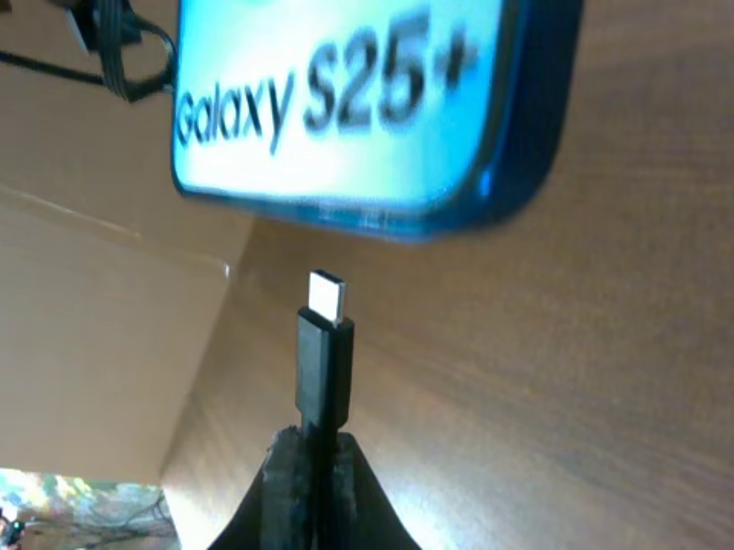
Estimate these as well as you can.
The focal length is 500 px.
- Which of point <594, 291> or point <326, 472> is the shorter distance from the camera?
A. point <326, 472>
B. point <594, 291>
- A. point <326, 472>
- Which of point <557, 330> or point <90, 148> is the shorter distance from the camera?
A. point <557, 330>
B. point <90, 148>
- A. point <557, 330>
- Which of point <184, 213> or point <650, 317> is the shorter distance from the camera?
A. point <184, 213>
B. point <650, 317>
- B. point <650, 317>
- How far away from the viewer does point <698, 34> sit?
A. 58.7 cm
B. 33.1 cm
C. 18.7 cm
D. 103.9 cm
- B. 33.1 cm
